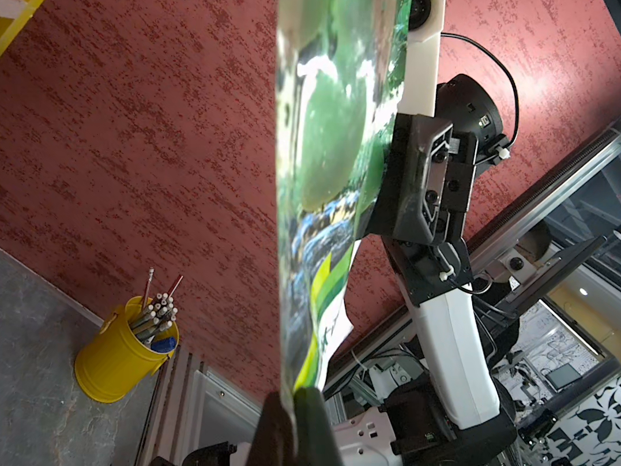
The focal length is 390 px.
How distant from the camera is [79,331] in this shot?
61.2 centimetres

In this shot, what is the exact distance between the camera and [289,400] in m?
0.09

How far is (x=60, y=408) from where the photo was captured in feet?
1.72

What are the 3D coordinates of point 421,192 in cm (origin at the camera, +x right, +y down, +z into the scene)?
(6.3, -2.2, 22.4)

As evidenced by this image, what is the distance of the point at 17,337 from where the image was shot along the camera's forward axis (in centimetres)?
52.8

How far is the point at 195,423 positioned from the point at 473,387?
1.579ft

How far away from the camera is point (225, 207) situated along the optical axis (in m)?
0.67

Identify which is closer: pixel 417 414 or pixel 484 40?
pixel 417 414

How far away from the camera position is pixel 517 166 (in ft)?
2.36

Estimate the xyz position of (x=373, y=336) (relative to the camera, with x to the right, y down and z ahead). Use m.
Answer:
(0.126, 0.191, 0.820)

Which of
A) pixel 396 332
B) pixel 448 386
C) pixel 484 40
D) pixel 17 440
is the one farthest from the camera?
pixel 396 332

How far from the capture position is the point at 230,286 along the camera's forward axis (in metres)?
0.74

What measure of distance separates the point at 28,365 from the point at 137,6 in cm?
48.2

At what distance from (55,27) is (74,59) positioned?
0.04m

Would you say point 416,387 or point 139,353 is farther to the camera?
point 139,353

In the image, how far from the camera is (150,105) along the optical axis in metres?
0.58

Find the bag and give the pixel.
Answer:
[330, 85]

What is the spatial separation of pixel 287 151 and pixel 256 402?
0.87 meters
